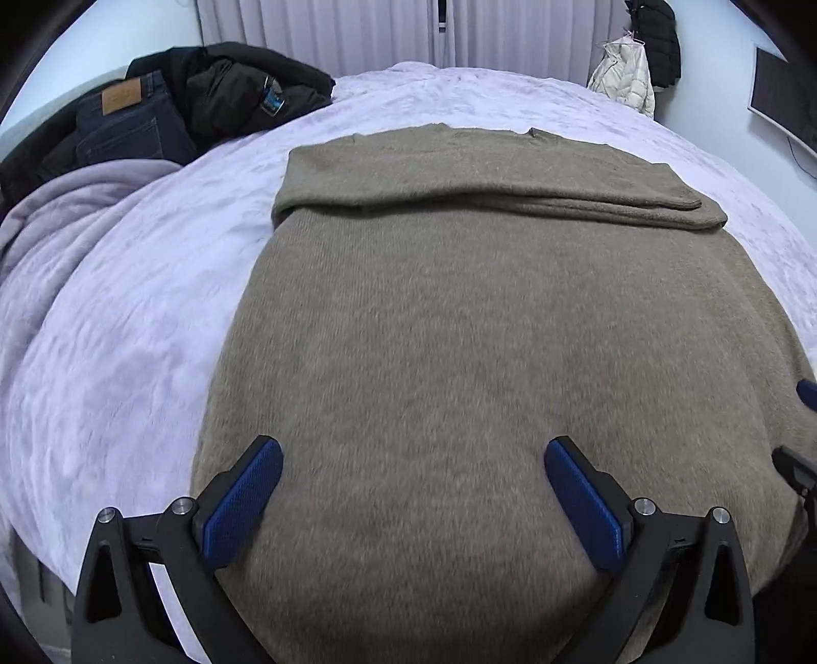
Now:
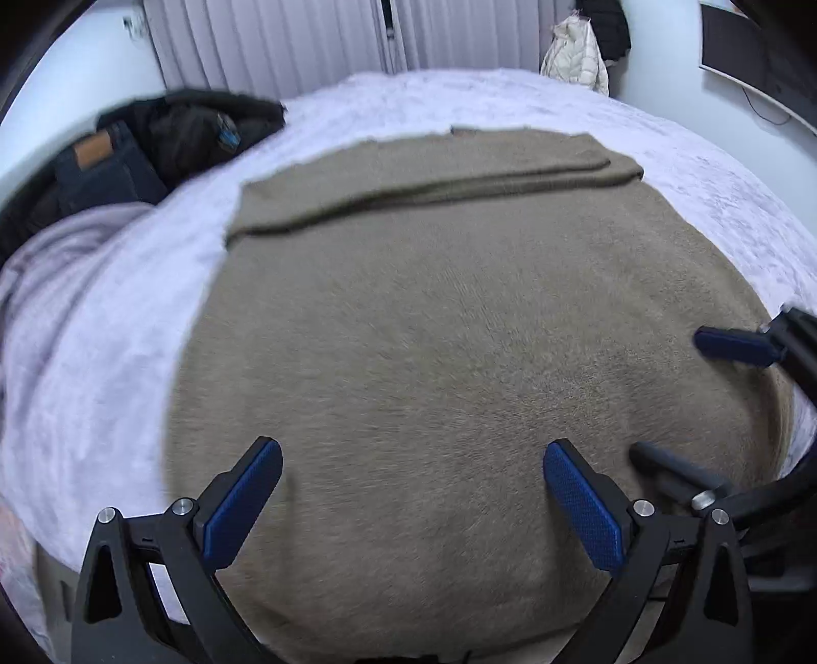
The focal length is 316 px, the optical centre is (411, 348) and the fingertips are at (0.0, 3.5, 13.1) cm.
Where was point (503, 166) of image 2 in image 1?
[605, 187]
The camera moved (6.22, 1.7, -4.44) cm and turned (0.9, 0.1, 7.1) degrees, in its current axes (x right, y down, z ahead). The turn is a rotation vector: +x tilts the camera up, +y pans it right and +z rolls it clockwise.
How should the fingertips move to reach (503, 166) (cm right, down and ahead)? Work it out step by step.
In image 1: (605, 187)
Lens distortion: too large to triangulate
Depth ≈ 24.7 cm
Right of the camera ≈ 8.5 cm
Down from the camera ≈ -16.7 cm
From the fingertips = (right, down, depth) − fingertips = (8.5, -16.7, 24.7) − (0.0, 3.5, 13.1) = (8.5, -20.2, 11.6) cm
Between the fingers? no
